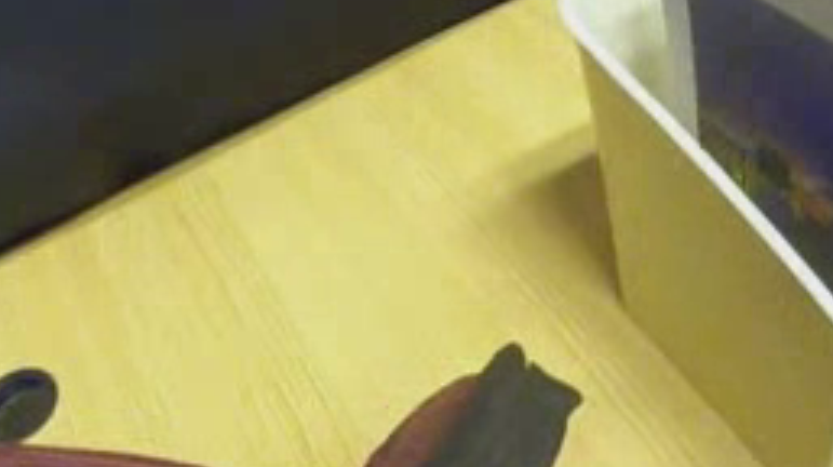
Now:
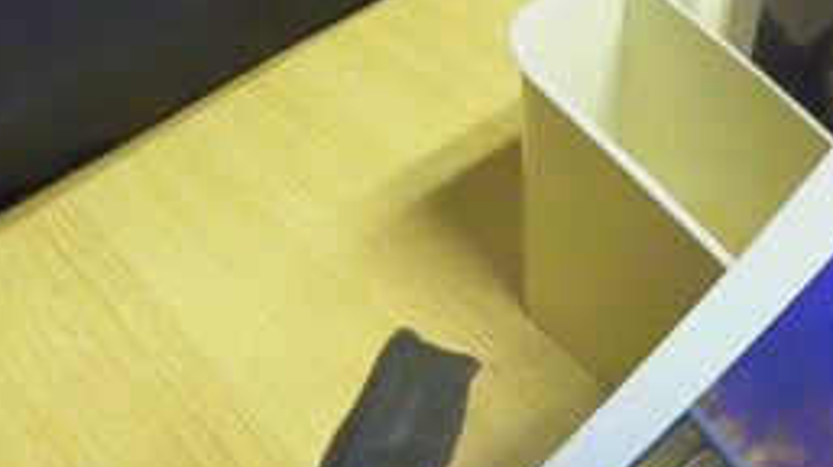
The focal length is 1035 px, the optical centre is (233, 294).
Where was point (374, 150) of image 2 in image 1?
[500, 132]
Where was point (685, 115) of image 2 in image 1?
hidden
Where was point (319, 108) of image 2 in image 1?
[455, 92]
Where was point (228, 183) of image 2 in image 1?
[353, 161]
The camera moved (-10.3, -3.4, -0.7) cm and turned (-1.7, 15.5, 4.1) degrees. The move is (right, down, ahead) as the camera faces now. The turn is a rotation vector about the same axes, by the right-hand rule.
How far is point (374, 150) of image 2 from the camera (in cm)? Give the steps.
In image 1: (500, 132)
Lens distortion: too large to triangulate
Estimated depth ≈ 64.2 cm
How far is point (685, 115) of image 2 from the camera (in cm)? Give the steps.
In image 1: hidden, so can't triangulate
Estimated depth ≈ 46.1 cm
